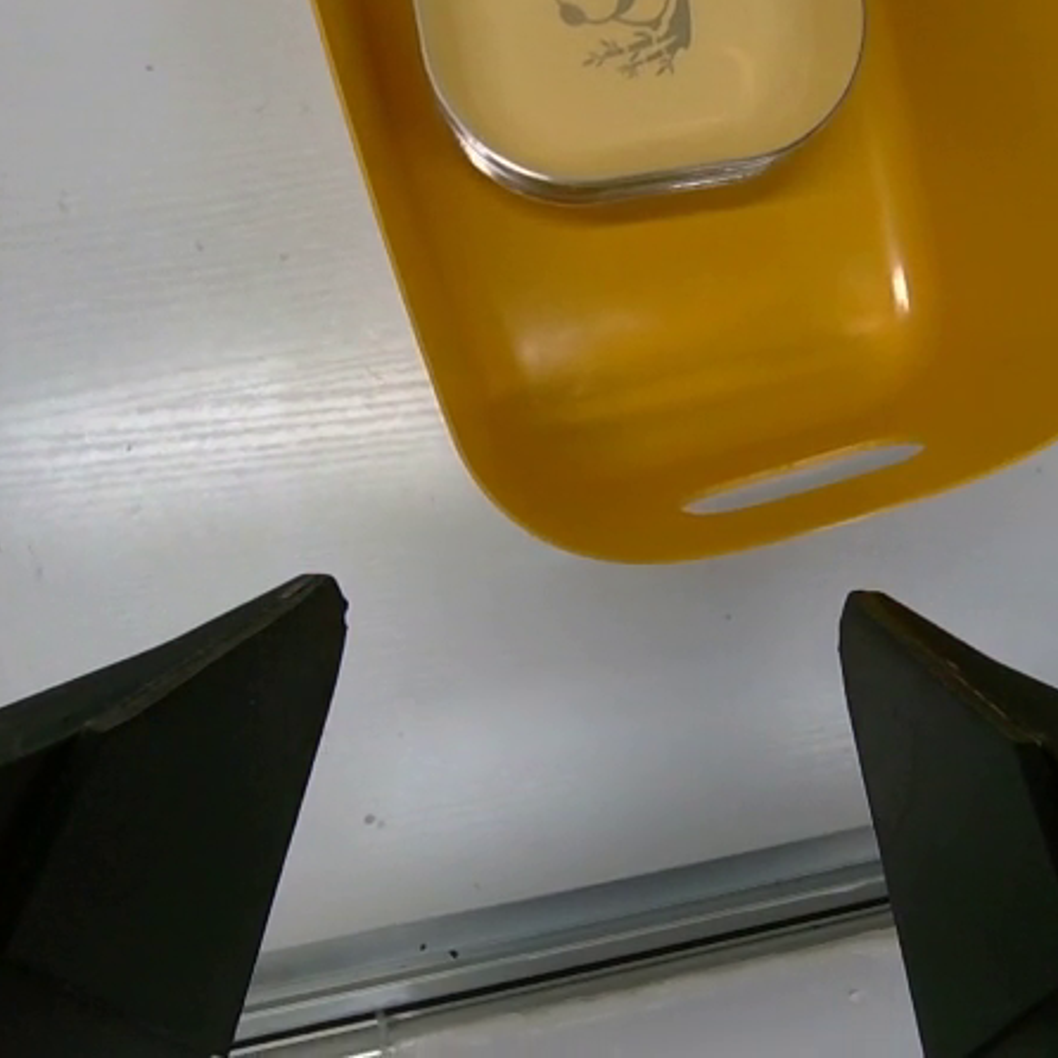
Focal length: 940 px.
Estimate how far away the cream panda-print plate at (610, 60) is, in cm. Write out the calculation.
Physical span ~ 14.3 cm
Opposite edges: (425, 59), (859, 59)
Span in pixels = 859 - 425 = 434 px
Depth = focal length * physical span / span in pixels = 940 * 14.3 / 434 = 31.0 cm
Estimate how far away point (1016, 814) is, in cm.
8.3
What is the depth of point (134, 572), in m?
0.344
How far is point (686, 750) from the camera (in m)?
0.378
